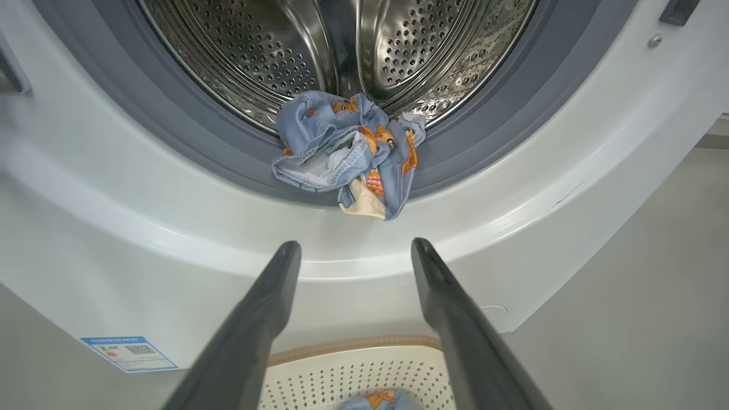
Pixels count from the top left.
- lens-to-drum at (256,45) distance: 484 mm
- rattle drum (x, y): not found
